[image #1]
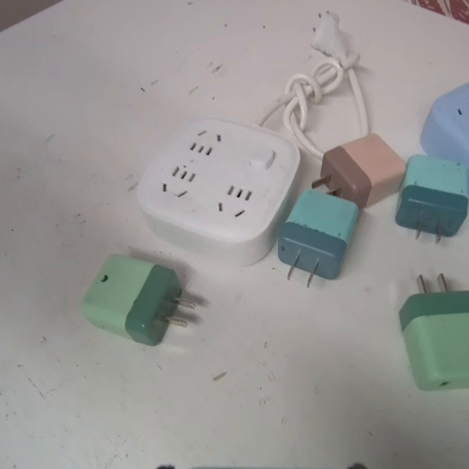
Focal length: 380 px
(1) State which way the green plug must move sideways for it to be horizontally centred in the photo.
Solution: left
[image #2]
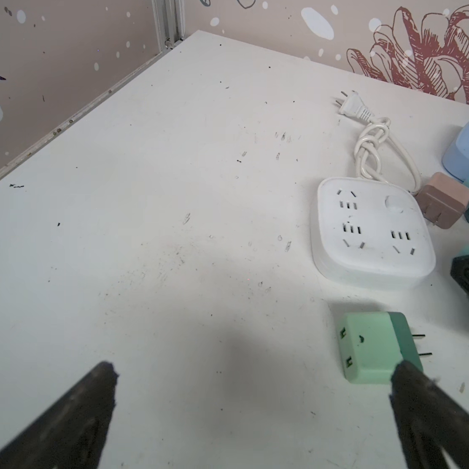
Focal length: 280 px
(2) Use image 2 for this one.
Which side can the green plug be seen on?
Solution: right
